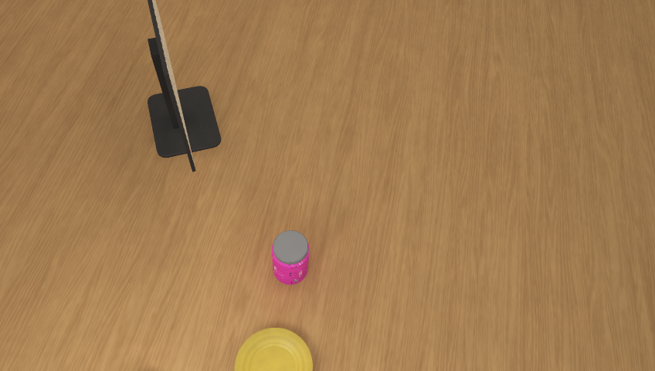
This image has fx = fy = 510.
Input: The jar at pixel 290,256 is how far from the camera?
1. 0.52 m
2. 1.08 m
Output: 2
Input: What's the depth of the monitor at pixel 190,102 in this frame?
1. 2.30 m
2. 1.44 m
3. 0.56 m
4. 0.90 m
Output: 2
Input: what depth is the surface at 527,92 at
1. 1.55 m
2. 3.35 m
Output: 1
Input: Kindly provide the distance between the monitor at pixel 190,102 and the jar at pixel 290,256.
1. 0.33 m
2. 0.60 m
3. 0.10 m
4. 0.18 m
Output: 2
